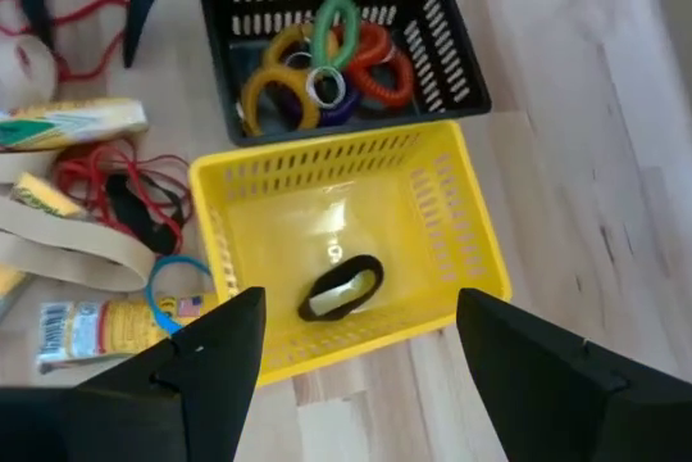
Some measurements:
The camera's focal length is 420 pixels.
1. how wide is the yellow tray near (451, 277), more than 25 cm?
No
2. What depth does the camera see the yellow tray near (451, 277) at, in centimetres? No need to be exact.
It's 26 cm away.
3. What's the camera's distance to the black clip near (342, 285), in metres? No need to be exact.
0.26 m from the camera.
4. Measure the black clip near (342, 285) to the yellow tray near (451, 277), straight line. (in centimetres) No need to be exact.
Looks like 7 cm.
